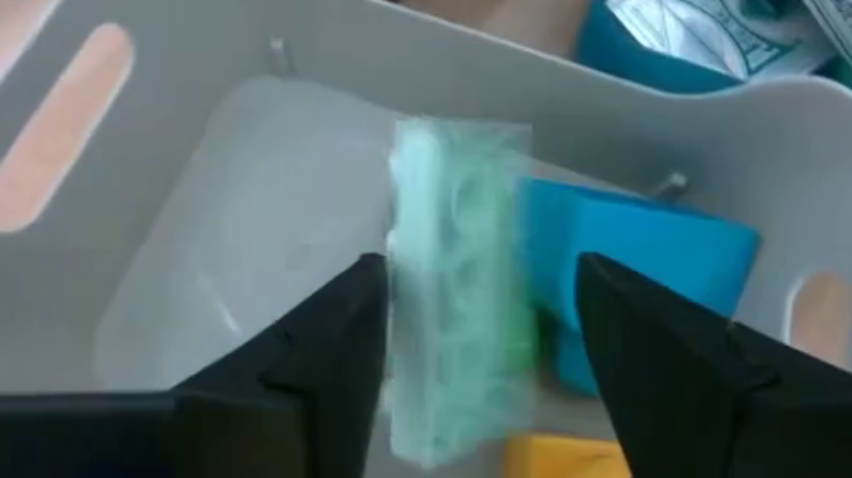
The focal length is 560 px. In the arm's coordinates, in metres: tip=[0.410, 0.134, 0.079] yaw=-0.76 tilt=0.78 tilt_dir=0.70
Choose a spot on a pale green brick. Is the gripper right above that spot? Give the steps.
Pale green brick: pixel (456, 288)
Where the gripper would land: (477, 271)
Offset right in the picture ≈ -0.004 m
Offset up in the picture ≈ -0.004 m
Picture right, in the arm's axes = (cos(yaw), sin(yaw)) = (cos(-0.76), sin(-0.76)) = (0.725, -0.689)
Picture up, in the arm's axes = (-sin(yaw), cos(yaw)) = (0.689, 0.725)
Move = offset right * picture right + offset up * picture up = -0.004 * (0.725, -0.689) + (-0.004) * (0.689, 0.725) = (-0.006, 0.000) m
Target = tip + move = (0.410, 0.134) + (-0.006, 0.000) = (0.404, 0.134) m
Distance to move = sqrt((-0.006)^2 + 0.000^2) = 0.006 m
Lined up (within 0.02 m)? 0.006 < 0.02, so yes
